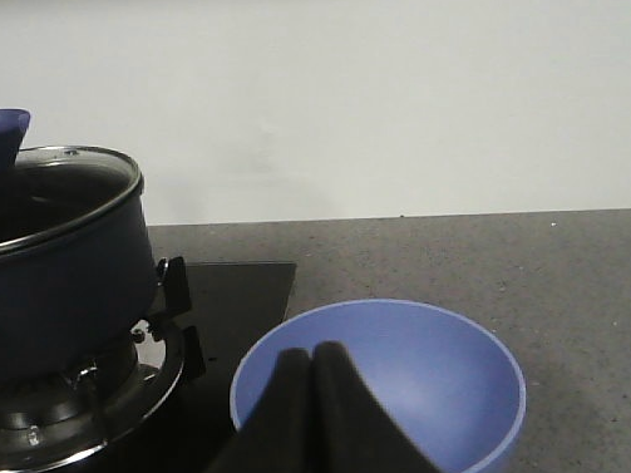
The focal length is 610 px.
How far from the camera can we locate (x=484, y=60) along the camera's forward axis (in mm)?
587

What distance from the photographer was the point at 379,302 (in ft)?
1.274

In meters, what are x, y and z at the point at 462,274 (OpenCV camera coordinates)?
(0.130, 0.033, 0.547)

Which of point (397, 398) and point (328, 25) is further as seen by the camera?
point (328, 25)

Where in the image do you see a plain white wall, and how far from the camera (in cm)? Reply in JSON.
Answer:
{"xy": [472, 74], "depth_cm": 59.4}

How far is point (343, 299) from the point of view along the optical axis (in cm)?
52.7

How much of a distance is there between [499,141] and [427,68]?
0.107 m

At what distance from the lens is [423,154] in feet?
2.081

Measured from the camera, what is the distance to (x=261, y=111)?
0.621 meters

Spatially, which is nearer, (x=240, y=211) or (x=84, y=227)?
(x=84, y=227)

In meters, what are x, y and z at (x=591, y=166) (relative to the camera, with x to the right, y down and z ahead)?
(0.282, -0.072, 0.630)

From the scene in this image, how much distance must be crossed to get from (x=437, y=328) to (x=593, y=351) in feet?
0.461

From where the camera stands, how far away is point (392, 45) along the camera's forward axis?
58.6 cm

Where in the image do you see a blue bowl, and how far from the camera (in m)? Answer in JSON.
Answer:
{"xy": [410, 380], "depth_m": 0.388}

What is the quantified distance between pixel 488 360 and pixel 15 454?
286 millimetres

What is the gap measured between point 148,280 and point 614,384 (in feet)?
1.026

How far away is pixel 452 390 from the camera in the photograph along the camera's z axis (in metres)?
0.367

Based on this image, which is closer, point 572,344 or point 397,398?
point 397,398

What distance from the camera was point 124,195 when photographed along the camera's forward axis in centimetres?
37.2
